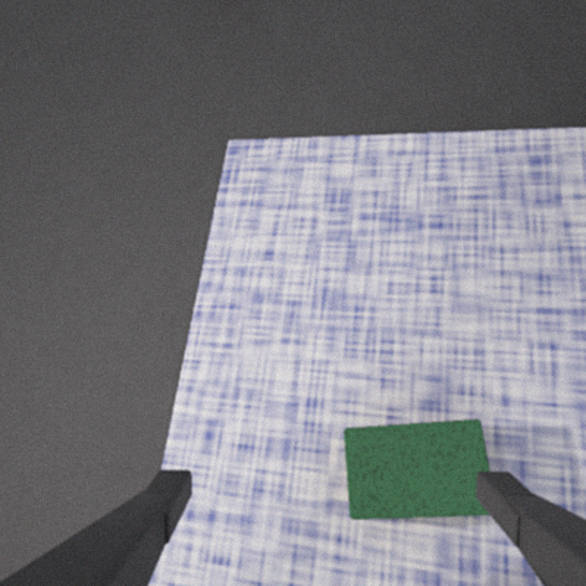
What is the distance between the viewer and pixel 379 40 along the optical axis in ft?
4.88

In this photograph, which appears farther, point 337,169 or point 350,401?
point 337,169

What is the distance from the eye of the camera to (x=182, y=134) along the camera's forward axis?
149.9cm

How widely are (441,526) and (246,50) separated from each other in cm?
160.6

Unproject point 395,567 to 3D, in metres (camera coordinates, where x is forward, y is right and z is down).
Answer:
(0.315, 0.072, 0.193)

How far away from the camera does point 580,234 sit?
38.6 centimetres

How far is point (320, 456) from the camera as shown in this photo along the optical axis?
355 mm

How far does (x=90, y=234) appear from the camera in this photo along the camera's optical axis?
4.643 feet

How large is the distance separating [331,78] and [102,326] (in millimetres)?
994

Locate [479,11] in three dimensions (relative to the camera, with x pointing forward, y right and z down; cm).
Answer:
(145.5, 55.3, -83.2)

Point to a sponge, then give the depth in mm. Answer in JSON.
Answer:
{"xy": [414, 469], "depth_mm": 303}

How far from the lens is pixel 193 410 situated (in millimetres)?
390

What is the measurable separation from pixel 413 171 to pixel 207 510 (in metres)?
0.34

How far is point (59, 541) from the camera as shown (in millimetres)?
1066

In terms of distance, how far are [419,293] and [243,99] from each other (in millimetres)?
1292

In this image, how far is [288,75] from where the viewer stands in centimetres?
150.7
